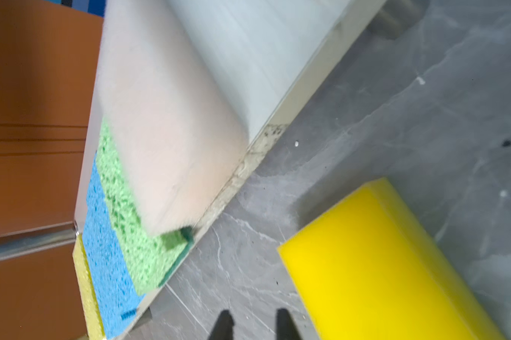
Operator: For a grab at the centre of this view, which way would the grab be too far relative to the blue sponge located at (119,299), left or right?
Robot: right
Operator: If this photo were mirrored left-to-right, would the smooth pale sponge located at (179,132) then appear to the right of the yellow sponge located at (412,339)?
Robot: yes
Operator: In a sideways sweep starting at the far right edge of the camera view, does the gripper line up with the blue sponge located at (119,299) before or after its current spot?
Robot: after
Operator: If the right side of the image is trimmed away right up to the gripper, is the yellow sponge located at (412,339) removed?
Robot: yes
